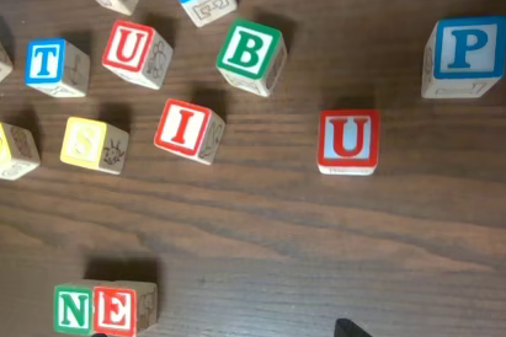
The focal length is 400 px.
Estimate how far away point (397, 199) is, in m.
0.23
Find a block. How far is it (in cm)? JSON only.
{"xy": [468, 39], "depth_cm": 19.1}
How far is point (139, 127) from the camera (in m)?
0.28
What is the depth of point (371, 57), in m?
0.23
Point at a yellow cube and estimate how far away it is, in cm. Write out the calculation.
Pixel: (96, 142)
Edges: (65, 138), (126, 152)
Size in pixels = √((126 - 65)² + (152 - 138)²) = 63 px
Physical size ≈ 4.0 cm
Distance from the camera = focal length · physical size / size in pixels = 400 · 4.0 / 63 = 25.4 cm
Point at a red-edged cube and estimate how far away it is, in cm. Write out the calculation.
Pixel: (347, 154)
Edges: (347, 173), (350, 109)
Size in pixels = √((350 - 347)² + (173 - 109)²) = 64 px
Physical size ≈ 3.3 cm
Distance from the camera = focal length · physical size / size in pixels = 400 · 3.3 / 64 = 20.6 cm
